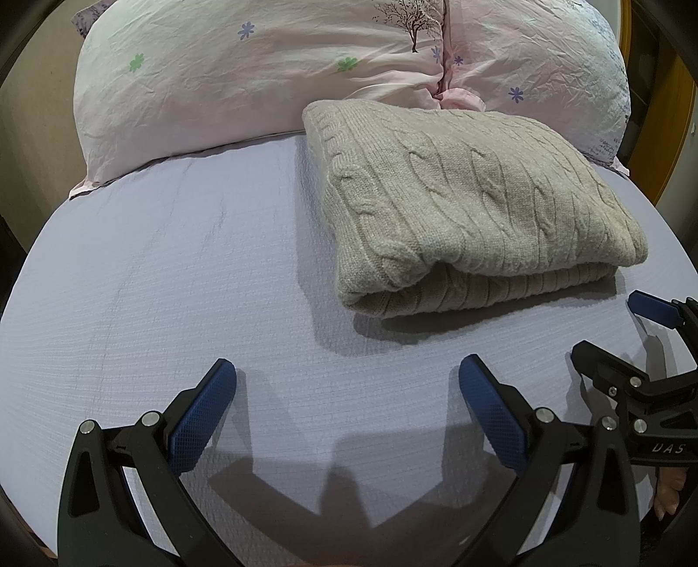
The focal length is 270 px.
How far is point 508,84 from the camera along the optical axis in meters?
0.215

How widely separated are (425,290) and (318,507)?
3.48 inches

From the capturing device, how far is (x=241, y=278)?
12.7 centimetres

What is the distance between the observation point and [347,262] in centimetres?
8.2

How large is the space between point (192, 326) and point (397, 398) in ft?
0.315

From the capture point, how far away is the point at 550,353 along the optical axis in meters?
0.100

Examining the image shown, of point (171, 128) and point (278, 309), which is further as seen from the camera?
point (171, 128)

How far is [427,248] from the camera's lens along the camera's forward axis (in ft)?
0.257

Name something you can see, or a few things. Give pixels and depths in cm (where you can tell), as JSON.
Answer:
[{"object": "sweater", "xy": [471, 201]}, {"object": "pillows", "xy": [262, 79], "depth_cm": 18.9}, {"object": "bed", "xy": [175, 284], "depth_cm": 12.5}]

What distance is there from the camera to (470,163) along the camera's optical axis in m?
0.091

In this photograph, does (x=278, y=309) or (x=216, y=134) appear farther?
(x=216, y=134)

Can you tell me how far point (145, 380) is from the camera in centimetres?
9.2

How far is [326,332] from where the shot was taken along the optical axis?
0.110 m

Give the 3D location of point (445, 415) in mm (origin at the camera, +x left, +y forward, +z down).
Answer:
(-38, 88, 50)

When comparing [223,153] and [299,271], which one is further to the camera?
[223,153]

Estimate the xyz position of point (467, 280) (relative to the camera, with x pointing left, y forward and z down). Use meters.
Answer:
(-0.049, 0.101, -0.001)

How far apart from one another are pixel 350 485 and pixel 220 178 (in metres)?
0.218

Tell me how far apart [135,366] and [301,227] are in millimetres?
118
